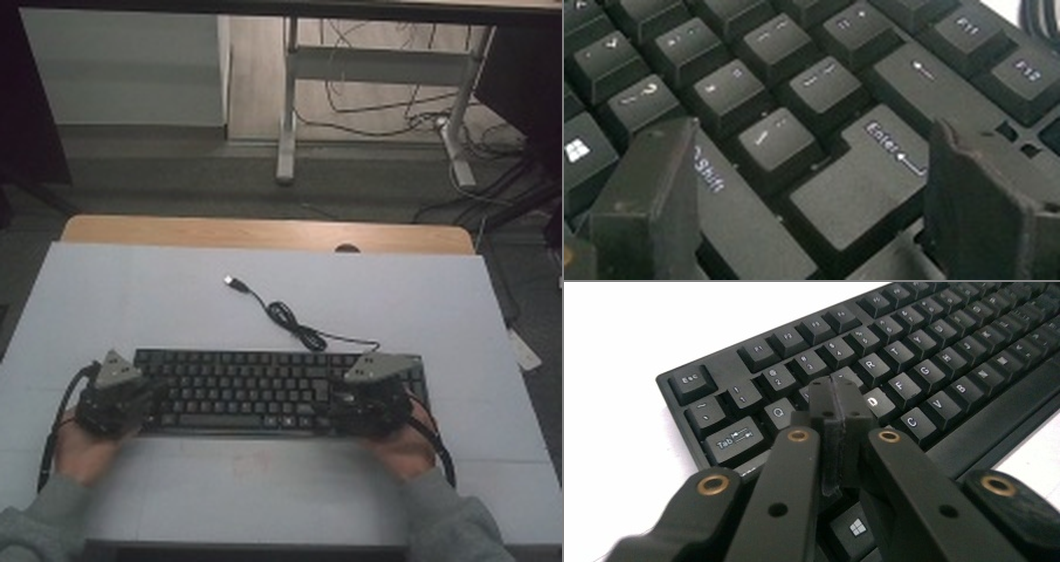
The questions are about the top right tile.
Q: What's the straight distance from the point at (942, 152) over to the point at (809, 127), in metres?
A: Straight line: 0.046 m.
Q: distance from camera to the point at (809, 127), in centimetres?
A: Around 13.4 cm.
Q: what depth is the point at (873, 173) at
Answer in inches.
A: Around 4.9 in.
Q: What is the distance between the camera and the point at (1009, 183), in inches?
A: Maybe 3.0 in.
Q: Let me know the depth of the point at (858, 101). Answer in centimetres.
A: Around 13.7 cm.
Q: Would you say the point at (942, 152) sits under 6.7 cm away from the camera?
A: no
